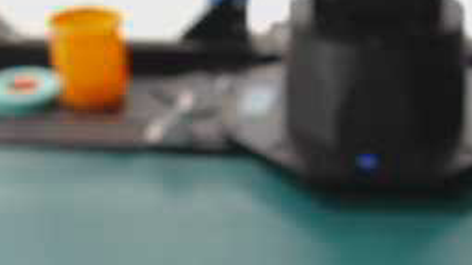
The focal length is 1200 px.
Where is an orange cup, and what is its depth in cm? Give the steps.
Position in the image: (87, 54)
Opposite edges: (84, 9), (94, 110)
Apparent size = √((94 - 84)² + (110 - 9)²) = 101 px
Actual size ≈ 7.8 cm
Distance from the camera = focal length × actual size / apparent size = 1200 × 7.8 / 101 = 92.7 cm
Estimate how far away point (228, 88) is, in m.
0.887
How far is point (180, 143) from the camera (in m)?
0.830
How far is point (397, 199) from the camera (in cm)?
78.6
